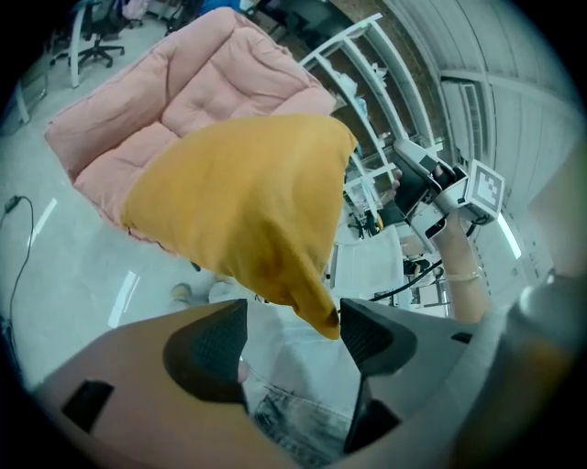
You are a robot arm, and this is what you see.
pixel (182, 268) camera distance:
63.5 cm.
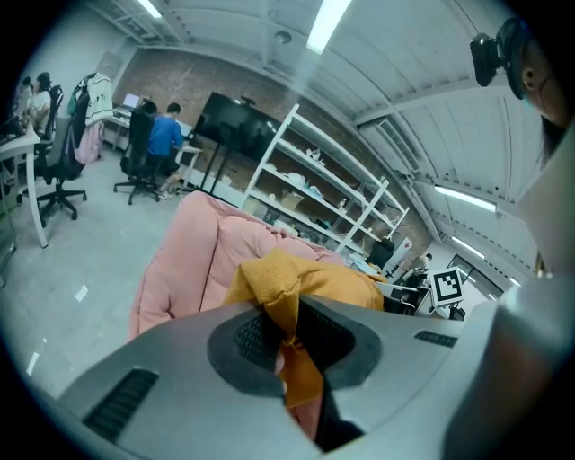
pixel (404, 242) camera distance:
292.0 cm.
